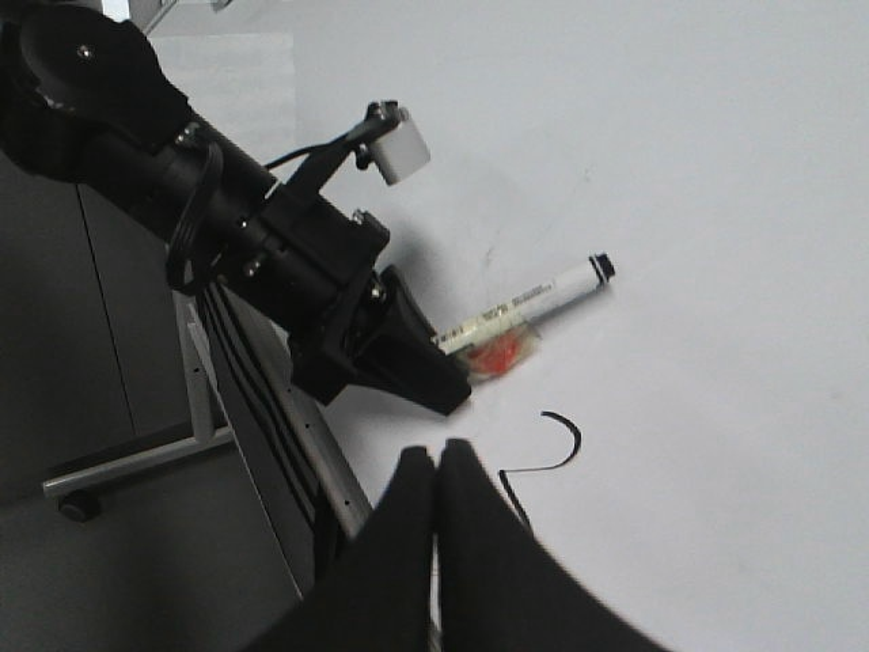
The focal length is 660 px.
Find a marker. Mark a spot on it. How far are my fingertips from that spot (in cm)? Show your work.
Where the fingertips would meet: at (443, 492), depth ≈ 11.7 cm
Marker: at (584, 279), depth ≈ 34.5 cm
Forward = object depth - fingertip depth = 34.5 - 11.7 = 22.8 cm
Right of the fingertips ≈ 7.4 cm
Down from the fingertips ≈ -4.9 cm
Total distance = √(forward² + right² + down²) = √(22.8² + 7.4² + (-4.9)²) = 24.5 cm
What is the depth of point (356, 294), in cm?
30.3
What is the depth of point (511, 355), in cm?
35.5
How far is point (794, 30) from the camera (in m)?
0.340
